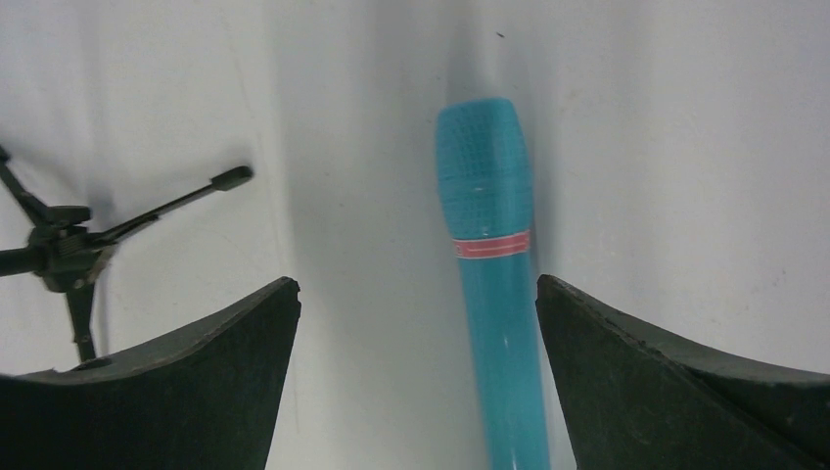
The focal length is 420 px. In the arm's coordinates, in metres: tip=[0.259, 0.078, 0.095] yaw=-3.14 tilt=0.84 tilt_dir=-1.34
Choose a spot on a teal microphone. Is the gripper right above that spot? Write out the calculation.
Teal microphone: pixel (485, 176)
Spot straight below the gripper: (456, 257)
Error right in the picture ≈ 0.020 m
Error up in the picture ≈ 0.041 m
Picture right, in the arm's axes = (cos(yaw), sin(yaw)) = (cos(-3.14), sin(-3.14)) = (-1.000, -0.002)
Picture up, in the arm's axes = (-sin(yaw), cos(yaw)) = (0.002, -1.000)
Move = error right · picture right + error up · picture up = 0.020 · (-1.000, -0.002) + 0.041 · (0.002, -1.000) = (-0.020, -0.041) m
Target = tip + move = (0.259, 0.078) + (-0.020, -0.041) = (0.239, 0.037) m
Distance to move = √((-0.020)² + (-0.041)²) = 0.046 m
Lined up (within 0.02 m)? 0.046 ≥ 0.02, so no
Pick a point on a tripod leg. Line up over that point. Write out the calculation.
Tripod leg: pixel (78, 296)
Spot straight below the gripper: (456, 257)
Error right in the picture ≈ -0.236 m
Error up in the picture ≈ -0.029 m
Picture right, in the arm's axes = (cos(yaw), sin(yaw)) = (cos(-3.14), sin(-3.14)) = (-1.000, -0.002)
Picture up, in the arm's axes = (-sin(yaw), cos(yaw)) = (0.002, -1.000)
Move = error right · picture right + error up · picture up = -0.236 · (-1.000, -0.002) + (-0.029) · (0.002, -1.000) = (0.236, 0.029) m
Target = tip + move = (0.259, 0.078) + (0.236, 0.029) = (0.495, 0.107) m
Distance to move = √(0.236² + 0.029²) = 0.238 m
Lined up before moving (within 0.02 m)? 0.238 ≥ 0.02, so no
